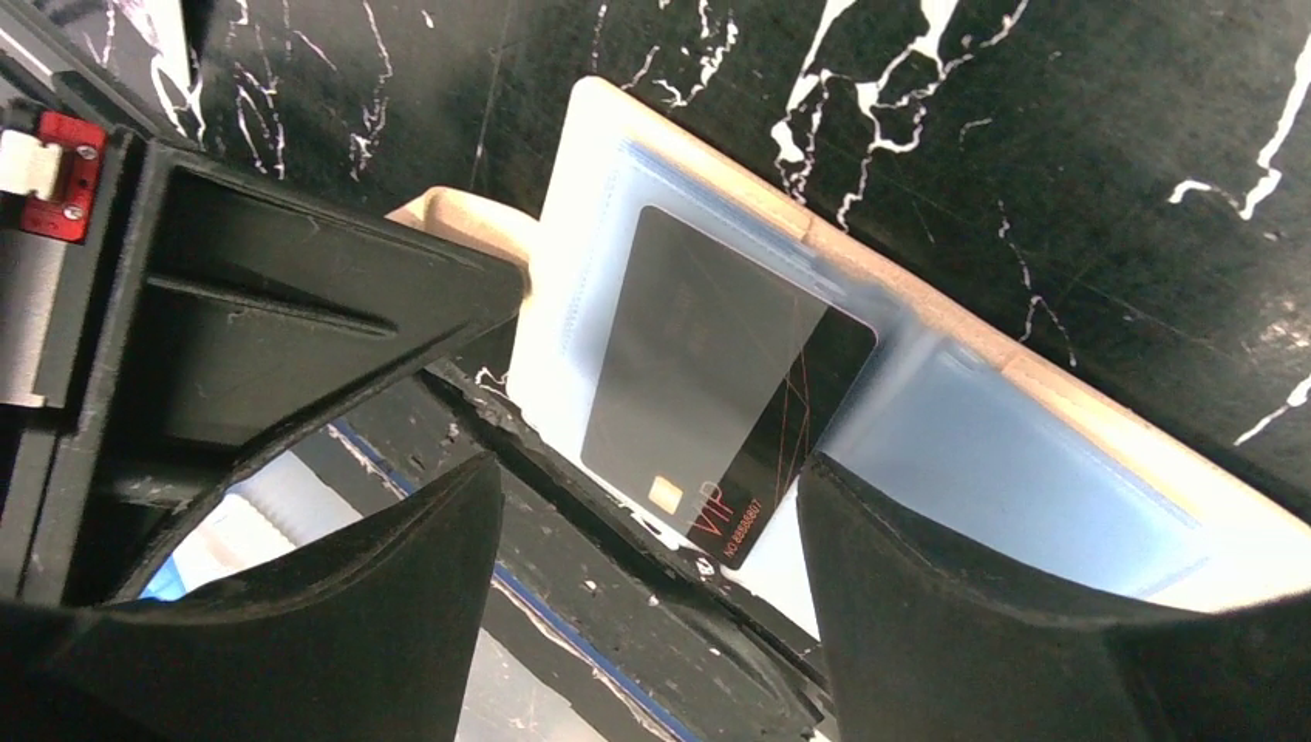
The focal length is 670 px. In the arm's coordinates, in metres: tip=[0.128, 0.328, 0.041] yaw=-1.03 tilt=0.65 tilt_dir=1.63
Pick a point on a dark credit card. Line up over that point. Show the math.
Dark credit card: pixel (735, 356)
Spot straight below the gripper: (691, 419)
Gap right in the picture ~ 0.009 m
Gap up in the picture ~ 0.021 m
Picture right, in the arm's axes = (cos(yaw), sin(yaw)) = (cos(-1.03), sin(-1.03)) = (0.515, -0.857)
Picture up, in the arm's axes = (-sin(yaw), cos(yaw)) = (0.857, 0.515)
Move = gap right * picture right + gap up * picture up = 0.009 * (0.515, -0.857) + 0.021 * (0.857, 0.515) = (0.023, 0.003) m
New position = tip + move = (0.128, 0.328) + (0.023, 0.003) = (0.151, 0.331) m
Distance to move = sqrt(0.023**2 + 0.003**2) = 0.023 m
Lined up before moving (within 0.02 m)? 0.023 >= 0.02, so no
